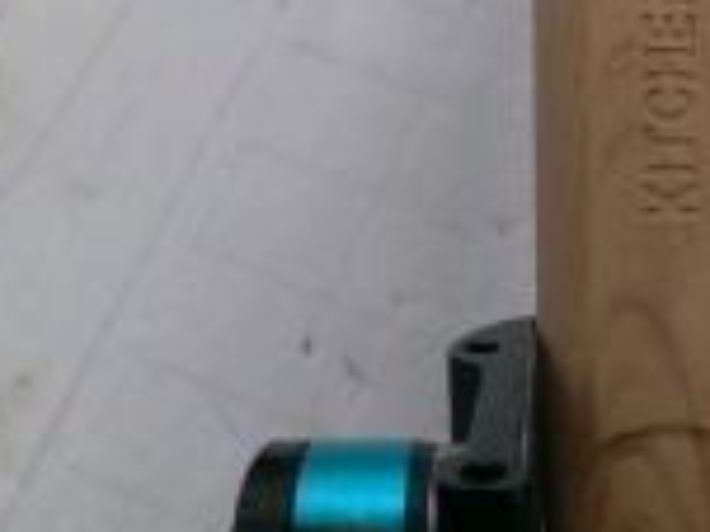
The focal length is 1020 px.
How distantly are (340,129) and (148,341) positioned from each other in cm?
4.6

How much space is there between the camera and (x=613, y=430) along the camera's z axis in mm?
90

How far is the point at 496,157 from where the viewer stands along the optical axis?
169 mm

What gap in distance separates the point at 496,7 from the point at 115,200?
0.07 m

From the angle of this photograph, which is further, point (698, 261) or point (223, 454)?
point (223, 454)

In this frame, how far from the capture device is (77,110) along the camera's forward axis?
186mm

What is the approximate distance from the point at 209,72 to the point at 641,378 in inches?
4.53

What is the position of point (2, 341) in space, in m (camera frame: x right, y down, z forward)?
(-0.054, 0.012, 0.173)

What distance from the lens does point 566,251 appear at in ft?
0.31

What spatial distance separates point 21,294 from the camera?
0.576 feet

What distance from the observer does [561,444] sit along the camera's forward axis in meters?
0.09

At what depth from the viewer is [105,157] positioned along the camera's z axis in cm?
18.2

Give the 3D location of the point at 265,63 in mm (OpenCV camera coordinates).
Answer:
(-14, -34, 183)

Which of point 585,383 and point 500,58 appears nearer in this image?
point 585,383

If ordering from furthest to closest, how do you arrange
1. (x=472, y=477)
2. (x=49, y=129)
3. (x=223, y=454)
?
(x=49, y=129)
(x=223, y=454)
(x=472, y=477)

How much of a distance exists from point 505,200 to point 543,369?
0.07m

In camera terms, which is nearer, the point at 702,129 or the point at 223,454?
the point at 702,129

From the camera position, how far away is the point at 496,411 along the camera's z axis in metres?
0.09

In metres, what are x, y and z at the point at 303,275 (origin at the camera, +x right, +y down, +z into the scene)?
(-0.007, 0.002, 0.168)

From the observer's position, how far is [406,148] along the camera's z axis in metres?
0.17

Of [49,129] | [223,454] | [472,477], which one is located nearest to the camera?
[472,477]
